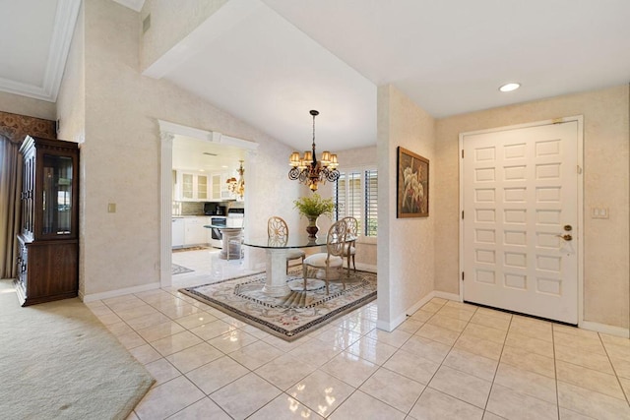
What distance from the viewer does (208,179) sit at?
9305 mm

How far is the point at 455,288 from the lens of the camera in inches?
144

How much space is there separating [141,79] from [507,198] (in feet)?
16.7

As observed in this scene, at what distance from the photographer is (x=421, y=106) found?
3395 mm

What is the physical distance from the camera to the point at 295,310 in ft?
10.6

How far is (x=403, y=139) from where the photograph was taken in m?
3.05

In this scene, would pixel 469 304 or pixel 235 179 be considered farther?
pixel 235 179

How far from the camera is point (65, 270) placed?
3658mm

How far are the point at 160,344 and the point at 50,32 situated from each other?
476cm

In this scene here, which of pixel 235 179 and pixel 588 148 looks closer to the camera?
pixel 588 148

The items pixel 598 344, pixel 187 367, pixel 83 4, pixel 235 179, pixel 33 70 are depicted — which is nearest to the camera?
pixel 187 367

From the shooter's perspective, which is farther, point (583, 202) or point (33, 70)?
point (33, 70)

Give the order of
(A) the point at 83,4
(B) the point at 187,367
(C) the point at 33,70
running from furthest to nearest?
(C) the point at 33,70, (A) the point at 83,4, (B) the point at 187,367

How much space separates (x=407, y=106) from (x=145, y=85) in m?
3.64

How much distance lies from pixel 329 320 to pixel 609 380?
220 cm

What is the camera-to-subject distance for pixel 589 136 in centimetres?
284

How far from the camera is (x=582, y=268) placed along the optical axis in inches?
113

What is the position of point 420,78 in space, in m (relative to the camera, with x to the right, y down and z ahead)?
(1.03, -1.28, 2.70)

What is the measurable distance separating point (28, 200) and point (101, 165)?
4.70ft

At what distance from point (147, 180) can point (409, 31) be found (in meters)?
3.80

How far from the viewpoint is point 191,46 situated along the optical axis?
3.22 m

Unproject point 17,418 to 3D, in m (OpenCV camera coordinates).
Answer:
(-1.72, 1.21, 1.61)

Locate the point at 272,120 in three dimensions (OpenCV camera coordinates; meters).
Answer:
(-0.76, -1.60, 4.95)
